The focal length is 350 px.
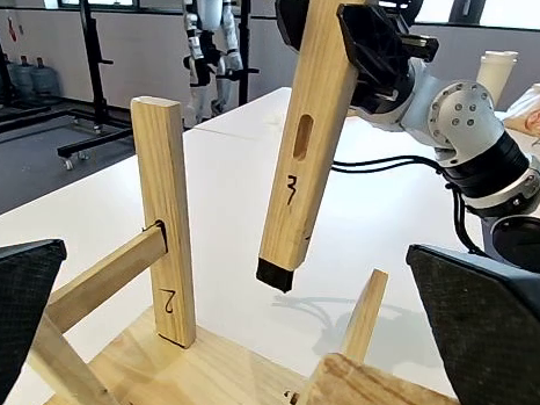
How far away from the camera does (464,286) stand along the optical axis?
3.08 inches

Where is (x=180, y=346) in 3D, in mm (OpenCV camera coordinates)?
(-76, 122, 288)

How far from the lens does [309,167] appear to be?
23.3 cm

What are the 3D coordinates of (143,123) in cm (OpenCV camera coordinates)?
(-6.9, -4.3, 18.9)

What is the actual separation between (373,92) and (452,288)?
0.633 ft

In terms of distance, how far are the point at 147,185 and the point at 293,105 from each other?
0.105m

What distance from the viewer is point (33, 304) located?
80 mm

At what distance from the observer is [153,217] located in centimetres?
22.0

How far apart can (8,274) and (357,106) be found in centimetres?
24.6

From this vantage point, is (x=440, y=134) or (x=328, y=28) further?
(x=440, y=134)

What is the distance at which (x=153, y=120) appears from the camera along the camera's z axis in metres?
0.186

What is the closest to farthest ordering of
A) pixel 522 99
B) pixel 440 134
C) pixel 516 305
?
pixel 516 305
pixel 440 134
pixel 522 99

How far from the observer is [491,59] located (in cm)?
104.0

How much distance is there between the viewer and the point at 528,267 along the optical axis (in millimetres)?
351

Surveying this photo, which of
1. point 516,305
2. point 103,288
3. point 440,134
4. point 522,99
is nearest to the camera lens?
point 516,305

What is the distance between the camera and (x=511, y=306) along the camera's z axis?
66 mm

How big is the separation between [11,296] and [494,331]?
10.0cm

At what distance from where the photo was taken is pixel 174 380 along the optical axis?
262 mm

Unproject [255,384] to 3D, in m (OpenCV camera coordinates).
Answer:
(-0.011, 0.142, 0.268)

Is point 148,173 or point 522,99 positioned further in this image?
point 522,99

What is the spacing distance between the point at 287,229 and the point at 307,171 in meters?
0.049

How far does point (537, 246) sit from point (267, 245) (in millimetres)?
247
